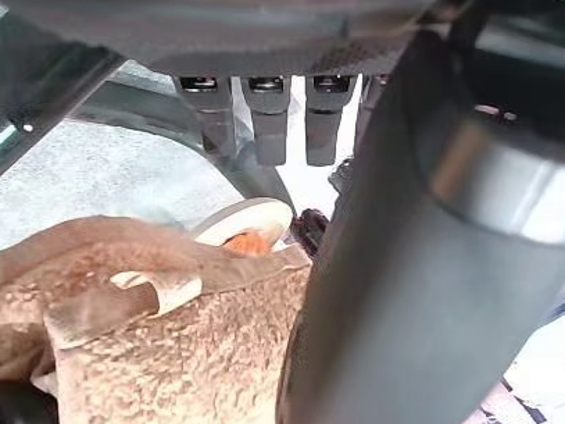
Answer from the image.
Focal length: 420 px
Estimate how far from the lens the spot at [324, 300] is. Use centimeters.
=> Approximately 7.6 centimeters.
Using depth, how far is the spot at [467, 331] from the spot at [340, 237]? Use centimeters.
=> 2.4 centimeters or so.
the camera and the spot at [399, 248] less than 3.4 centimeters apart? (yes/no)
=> no
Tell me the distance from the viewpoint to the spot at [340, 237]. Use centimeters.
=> Estimated at 7.2 centimeters.
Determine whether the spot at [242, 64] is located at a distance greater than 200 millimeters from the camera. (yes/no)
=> no
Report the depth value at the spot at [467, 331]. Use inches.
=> It's roughly 2.5 inches from the lens.
